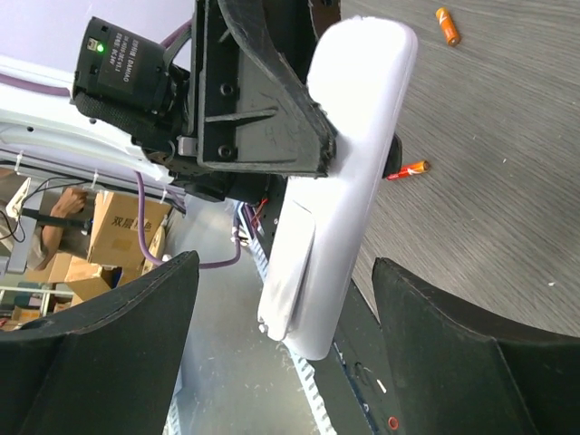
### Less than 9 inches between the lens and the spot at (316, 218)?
yep

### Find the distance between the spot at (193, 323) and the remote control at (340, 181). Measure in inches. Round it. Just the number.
24

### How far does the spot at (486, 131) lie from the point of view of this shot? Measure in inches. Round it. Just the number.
11

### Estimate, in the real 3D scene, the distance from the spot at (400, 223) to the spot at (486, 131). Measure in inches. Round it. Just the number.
4

